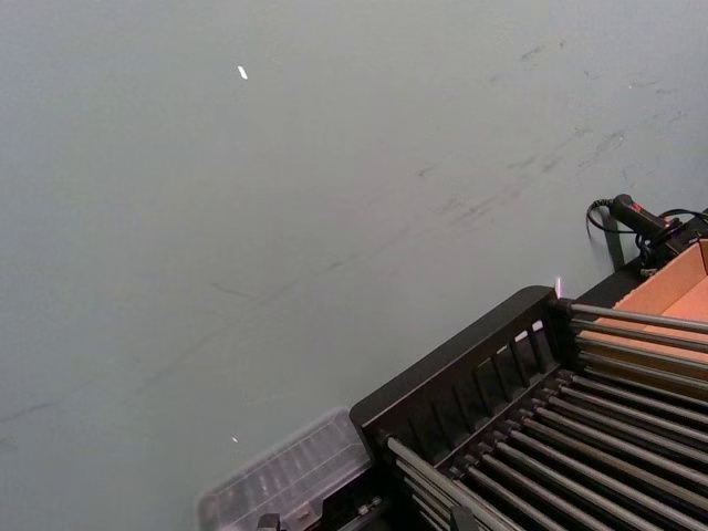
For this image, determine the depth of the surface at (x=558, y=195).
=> 47.6 centimetres
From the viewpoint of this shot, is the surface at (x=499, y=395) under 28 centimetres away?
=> no
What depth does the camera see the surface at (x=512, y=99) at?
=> 43.3 centimetres
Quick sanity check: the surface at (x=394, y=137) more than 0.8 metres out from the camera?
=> no
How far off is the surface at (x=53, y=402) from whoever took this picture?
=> 31.6 centimetres
